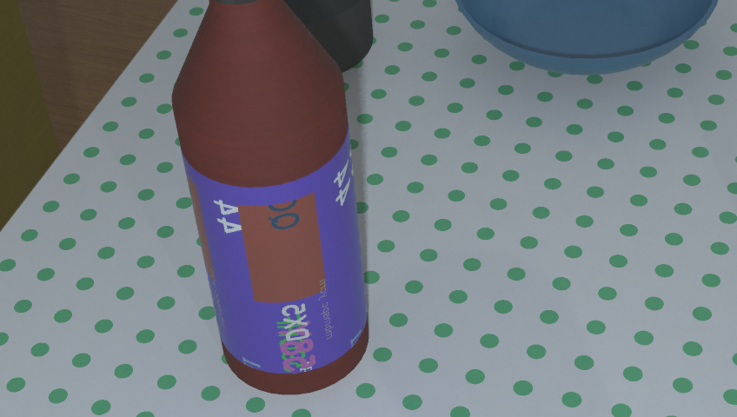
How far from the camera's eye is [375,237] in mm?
717

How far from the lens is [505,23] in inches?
32.59

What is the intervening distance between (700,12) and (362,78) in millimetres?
190

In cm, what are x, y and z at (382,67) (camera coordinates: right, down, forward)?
(0.8, -8.0, 81.7)

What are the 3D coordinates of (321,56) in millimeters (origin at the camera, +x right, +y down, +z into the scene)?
(-18, -59, 558)

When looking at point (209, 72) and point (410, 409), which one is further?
point (410, 409)

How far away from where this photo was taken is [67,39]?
2007mm

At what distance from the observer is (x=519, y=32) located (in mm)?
825

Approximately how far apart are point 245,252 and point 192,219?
155 mm

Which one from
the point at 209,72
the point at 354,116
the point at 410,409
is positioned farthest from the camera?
the point at 354,116

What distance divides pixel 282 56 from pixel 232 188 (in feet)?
0.191

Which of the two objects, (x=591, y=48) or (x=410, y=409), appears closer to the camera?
(x=410, y=409)

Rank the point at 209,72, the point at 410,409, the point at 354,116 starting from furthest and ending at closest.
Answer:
the point at 354,116 → the point at 410,409 → the point at 209,72

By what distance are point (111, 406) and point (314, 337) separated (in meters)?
0.102

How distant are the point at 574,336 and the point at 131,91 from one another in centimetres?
30.3

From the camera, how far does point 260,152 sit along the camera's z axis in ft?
1.798

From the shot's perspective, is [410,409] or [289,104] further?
[410,409]

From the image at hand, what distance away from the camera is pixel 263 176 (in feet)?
1.826

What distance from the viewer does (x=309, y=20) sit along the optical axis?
784mm

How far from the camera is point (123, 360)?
67.0cm

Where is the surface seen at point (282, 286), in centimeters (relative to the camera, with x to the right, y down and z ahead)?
(-3.6, 3.2, 59.9)

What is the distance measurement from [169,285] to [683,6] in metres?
0.334

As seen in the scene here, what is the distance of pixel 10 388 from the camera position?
2.171 feet
